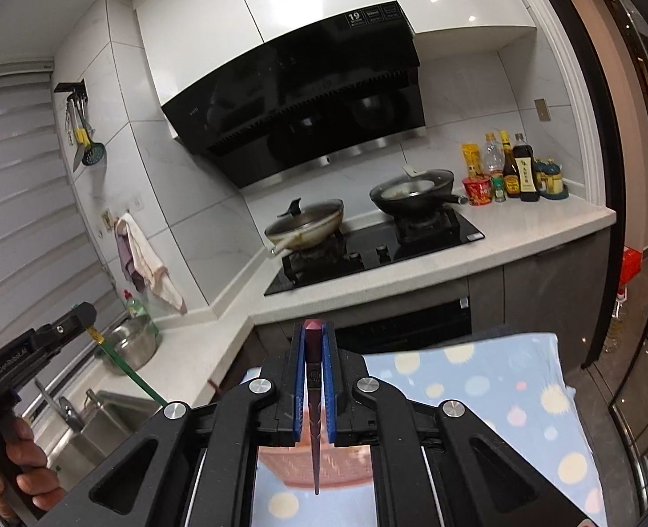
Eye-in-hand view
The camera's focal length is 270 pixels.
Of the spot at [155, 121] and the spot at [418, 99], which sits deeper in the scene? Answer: spot at [418, 99]
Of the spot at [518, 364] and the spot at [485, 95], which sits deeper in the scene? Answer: spot at [485, 95]
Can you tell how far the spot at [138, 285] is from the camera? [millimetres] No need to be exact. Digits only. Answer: 854
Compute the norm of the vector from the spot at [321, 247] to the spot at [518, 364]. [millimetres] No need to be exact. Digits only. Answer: 800
